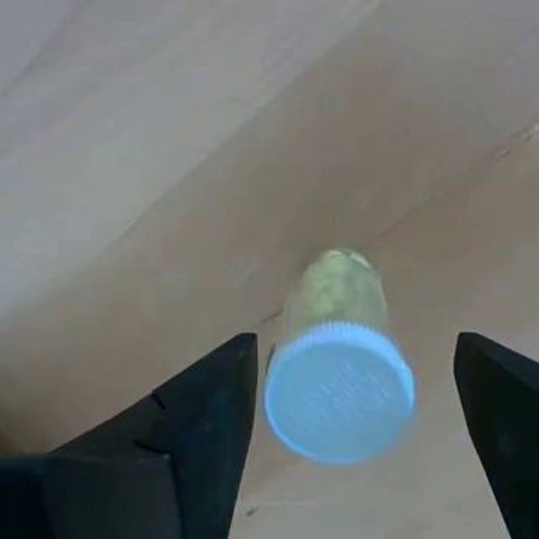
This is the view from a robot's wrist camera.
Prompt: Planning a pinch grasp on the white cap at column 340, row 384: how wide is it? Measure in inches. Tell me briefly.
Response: About 1.0 inches across.

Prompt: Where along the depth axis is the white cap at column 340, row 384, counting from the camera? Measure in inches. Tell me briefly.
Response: The white cap at column 340, row 384 sits about 3.4 inches away.

